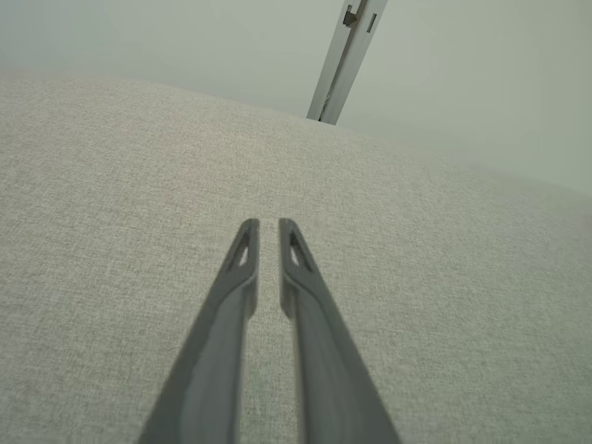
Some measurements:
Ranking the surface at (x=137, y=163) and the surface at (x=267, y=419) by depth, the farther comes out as the surface at (x=137, y=163).
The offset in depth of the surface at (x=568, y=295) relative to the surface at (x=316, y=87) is -40.7 cm.
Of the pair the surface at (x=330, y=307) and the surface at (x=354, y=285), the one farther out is the surface at (x=354, y=285).
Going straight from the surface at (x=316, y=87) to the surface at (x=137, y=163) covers 55.3 cm.
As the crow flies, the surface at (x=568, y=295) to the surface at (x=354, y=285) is 20.9 cm.
